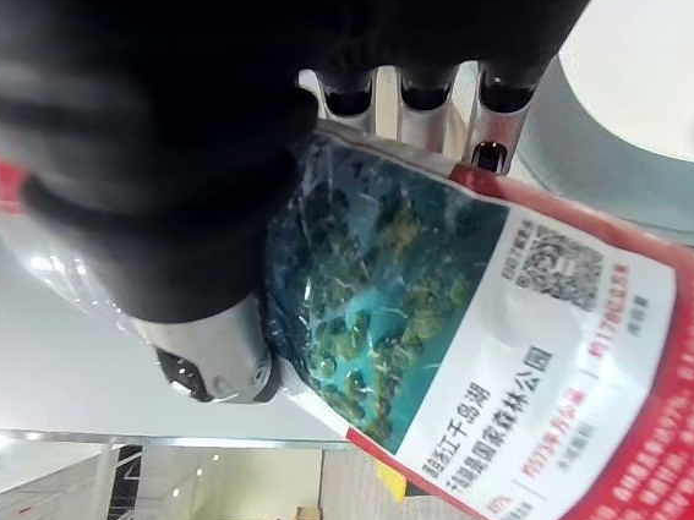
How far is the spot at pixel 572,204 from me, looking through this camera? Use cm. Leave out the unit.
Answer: 7.4
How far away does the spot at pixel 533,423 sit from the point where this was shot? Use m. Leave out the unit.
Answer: 0.059
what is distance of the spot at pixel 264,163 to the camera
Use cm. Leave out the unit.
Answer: 5.5
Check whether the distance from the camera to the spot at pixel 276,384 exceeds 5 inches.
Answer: nope
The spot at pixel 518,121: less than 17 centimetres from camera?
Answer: yep
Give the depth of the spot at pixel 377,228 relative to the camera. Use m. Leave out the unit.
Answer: 0.071
